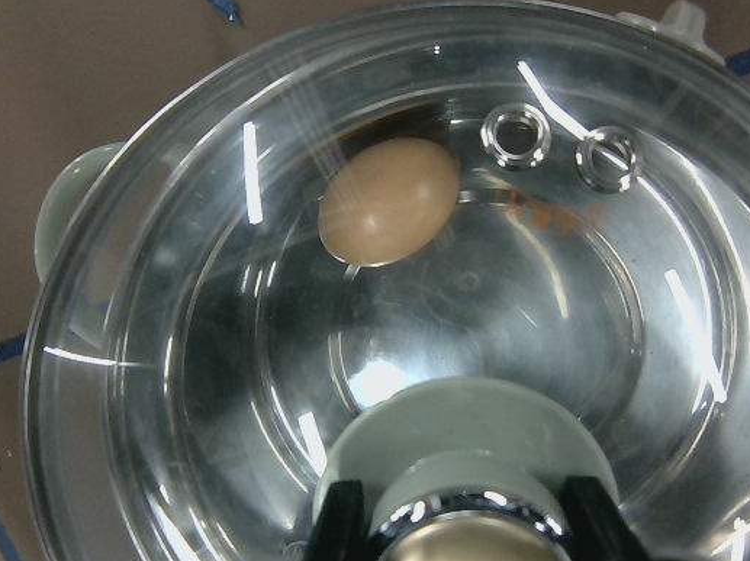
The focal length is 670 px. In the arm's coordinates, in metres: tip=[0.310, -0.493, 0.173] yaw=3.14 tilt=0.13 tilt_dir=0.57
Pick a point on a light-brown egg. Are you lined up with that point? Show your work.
Light-brown egg: pixel (388, 203)
Spot straight below the gripper: (463, 520)
Gap right in the picture ≈ -0.030 m
Gap up in the picture ≈ 0.070 m
Picture right, in the arm's axes = (cos(yaw), sin(yaw)) = (cos(3.14), sin(3.14)) = (-1.000, 0.002)
Picture up, in the arm's axes = (-sin(yaw), cos(yaw)) = (-0.002, -1.000)
Move = gap right * picture right + gap up * picture up = -0.030 * (-1.000, 0.002) + 0.070 * (-0.002, -1.000) = (0.030, -0.070) m
Target = tip + move = (0.310, -0.493) + (0.030, -0.070) = (0.340, -0.563) m
Length of the move = sqrt(0.030^2 + (-0.070)^2) = 0.076 m
Lined up (within 0.02 m)? 0.076 >= 0.02, so no
